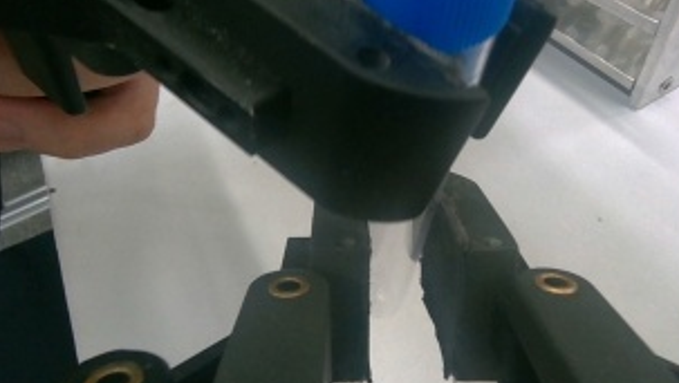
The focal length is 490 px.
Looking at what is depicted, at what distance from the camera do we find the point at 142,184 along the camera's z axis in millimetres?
251

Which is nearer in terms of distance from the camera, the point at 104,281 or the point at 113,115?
the point at 113,115

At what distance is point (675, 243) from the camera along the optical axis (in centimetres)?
18.4

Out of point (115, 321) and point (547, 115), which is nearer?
point (115, 321)

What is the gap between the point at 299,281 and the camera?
74 mm

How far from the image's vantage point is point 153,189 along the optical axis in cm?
24.9

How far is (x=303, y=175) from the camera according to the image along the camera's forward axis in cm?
7.0

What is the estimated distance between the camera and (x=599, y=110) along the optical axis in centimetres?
23.5

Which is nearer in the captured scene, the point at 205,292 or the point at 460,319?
the point at 460,319

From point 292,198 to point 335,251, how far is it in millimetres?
150

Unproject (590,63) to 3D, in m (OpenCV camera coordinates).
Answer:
(0.128, -0.065, 0.247)

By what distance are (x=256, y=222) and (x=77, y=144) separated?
0.095 metres

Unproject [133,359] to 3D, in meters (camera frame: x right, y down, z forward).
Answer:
(-0.026, 0.021, 0.062)

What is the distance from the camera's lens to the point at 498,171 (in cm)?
22.1

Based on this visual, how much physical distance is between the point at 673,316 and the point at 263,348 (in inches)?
6.63

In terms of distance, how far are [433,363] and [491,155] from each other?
0.342ft

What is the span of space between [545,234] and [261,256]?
0.120 metres

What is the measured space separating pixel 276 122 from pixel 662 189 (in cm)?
19.8

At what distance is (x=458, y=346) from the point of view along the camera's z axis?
80 mm

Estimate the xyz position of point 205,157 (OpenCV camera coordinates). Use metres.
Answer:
(-0.069, -0.017, 0.257)

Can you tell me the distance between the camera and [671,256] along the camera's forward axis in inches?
7.13

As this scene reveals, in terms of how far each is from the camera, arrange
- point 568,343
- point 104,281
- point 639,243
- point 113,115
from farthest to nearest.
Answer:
point 104,281
point 639,243
point 113,115
point 568,343

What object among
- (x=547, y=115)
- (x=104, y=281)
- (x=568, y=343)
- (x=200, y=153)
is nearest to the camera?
(x=568, y=343)
